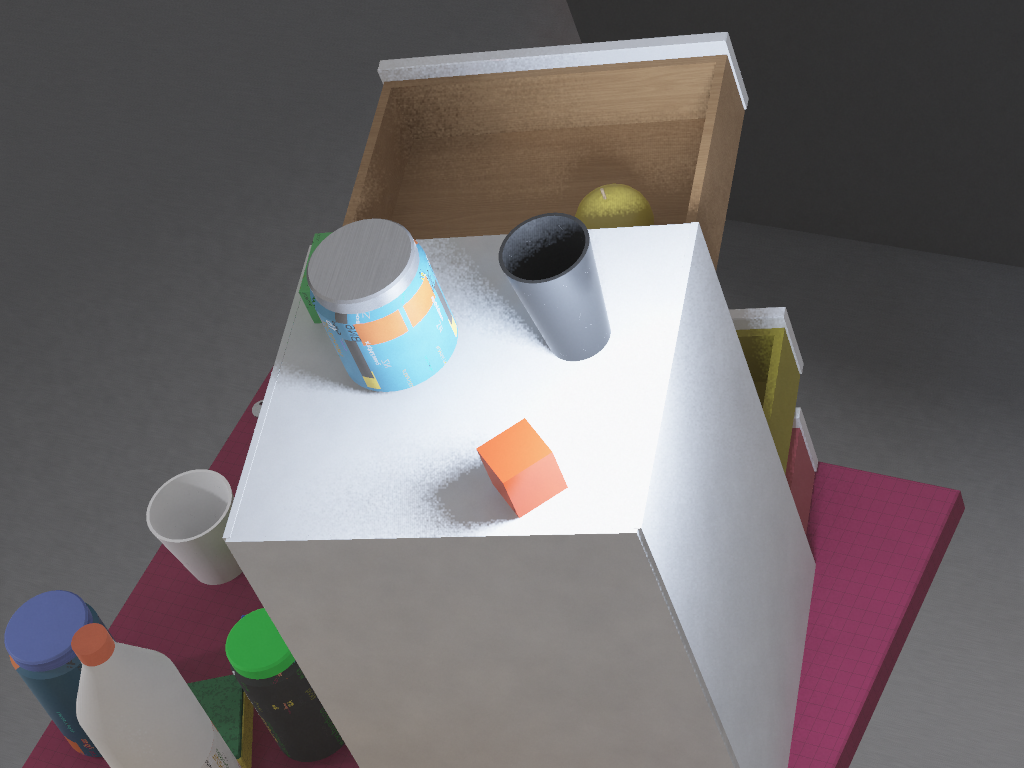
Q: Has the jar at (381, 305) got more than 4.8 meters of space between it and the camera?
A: no
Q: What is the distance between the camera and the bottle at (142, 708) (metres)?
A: 2.21 meters or so.
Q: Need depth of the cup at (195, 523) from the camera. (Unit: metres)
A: About 2.62 meters.
